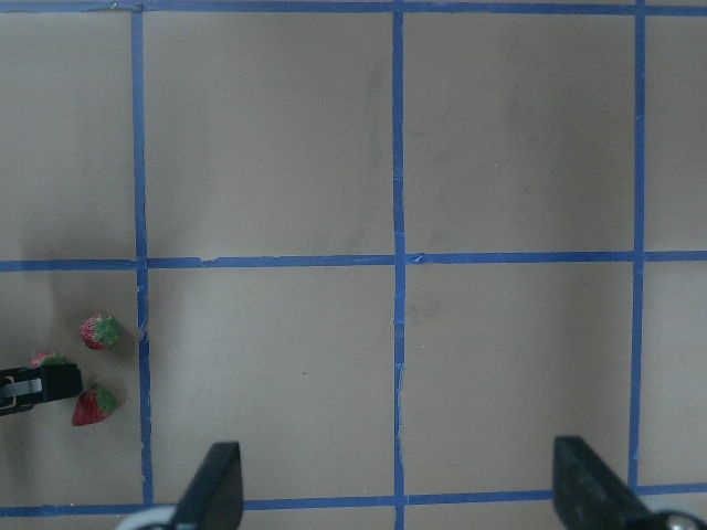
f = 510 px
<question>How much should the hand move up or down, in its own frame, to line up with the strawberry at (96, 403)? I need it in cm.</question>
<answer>Down: 9.8 cm.</answer>
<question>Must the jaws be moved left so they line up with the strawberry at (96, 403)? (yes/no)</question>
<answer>Yes.</answer>
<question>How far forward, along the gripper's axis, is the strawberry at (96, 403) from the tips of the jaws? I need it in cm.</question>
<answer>About 29.4 cm.</answer>
